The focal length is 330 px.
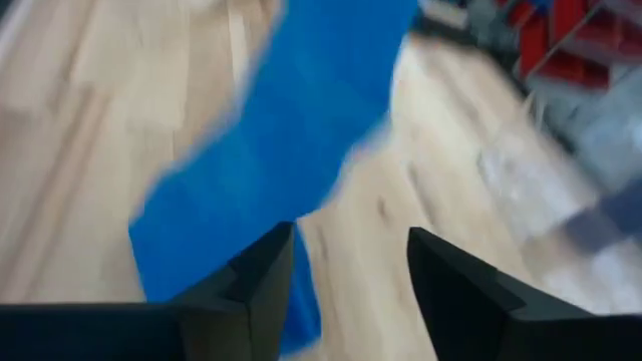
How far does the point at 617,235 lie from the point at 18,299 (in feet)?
1.72

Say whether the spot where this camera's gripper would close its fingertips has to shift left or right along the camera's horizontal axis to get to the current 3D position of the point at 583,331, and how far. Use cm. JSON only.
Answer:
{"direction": "right", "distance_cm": 2.5}

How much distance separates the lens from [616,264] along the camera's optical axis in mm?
401

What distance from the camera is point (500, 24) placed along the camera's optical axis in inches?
115.21

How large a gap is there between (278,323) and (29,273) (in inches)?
6.86

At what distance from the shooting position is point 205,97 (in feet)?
0.99

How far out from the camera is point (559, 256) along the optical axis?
1.202 feet

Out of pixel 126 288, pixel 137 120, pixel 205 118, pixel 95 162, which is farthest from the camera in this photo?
pixel 205 118

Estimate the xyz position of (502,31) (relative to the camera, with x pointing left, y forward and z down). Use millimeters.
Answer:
(-1615, 2912, -1360)

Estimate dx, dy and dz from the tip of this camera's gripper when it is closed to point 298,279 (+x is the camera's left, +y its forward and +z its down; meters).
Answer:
(0.028, 0.122, 0.051)

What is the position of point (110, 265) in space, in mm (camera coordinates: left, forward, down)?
(126, 192, 50)

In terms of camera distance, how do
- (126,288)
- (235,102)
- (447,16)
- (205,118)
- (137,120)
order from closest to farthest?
(126,288) → (137,120) → (205,118) → (235,102) → (447,16)

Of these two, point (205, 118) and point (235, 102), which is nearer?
point (205, 118)

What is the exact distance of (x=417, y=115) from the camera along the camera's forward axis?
0.43m

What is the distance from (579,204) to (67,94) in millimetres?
604

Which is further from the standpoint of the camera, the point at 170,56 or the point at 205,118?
the point at 170,56

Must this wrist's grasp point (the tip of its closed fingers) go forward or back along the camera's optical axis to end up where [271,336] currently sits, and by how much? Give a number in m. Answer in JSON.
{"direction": "back", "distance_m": 0.032}

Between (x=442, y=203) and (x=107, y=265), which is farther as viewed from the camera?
(x=442, y=203)

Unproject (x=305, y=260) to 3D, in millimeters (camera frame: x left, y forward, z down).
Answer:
(13, 242, 58)

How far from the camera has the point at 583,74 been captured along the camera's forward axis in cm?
281.8

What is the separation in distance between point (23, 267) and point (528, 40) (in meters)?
3.37

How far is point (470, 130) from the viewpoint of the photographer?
0.46 meters

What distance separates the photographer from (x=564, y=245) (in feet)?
1.25

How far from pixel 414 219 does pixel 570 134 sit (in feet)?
1.45

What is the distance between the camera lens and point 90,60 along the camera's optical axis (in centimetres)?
27.5

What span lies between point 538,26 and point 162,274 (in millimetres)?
3331

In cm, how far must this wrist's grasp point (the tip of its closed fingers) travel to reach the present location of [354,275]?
15.2
